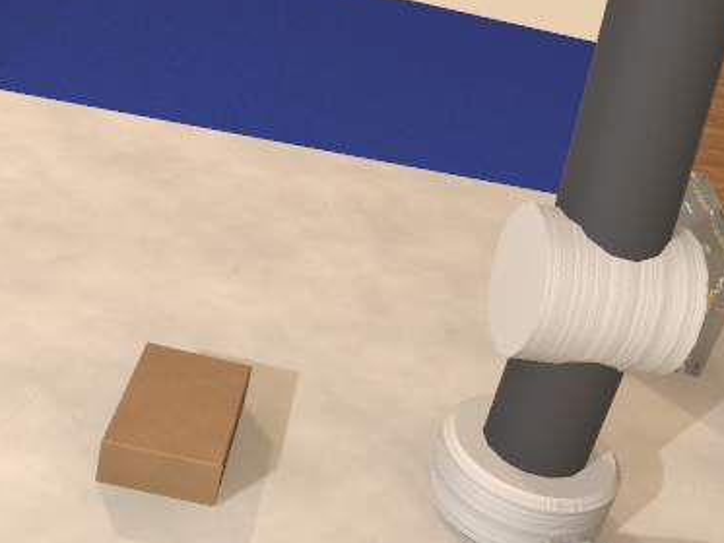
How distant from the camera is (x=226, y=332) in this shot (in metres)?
0.576

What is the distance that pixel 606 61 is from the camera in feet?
1.370

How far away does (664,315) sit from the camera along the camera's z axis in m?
0.428

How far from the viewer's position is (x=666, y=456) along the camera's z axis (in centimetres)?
56.8

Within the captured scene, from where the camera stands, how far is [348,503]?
1.577 feet

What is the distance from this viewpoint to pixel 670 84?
0.407 m

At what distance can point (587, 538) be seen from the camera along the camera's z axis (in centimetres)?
47.4

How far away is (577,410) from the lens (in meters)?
0.452
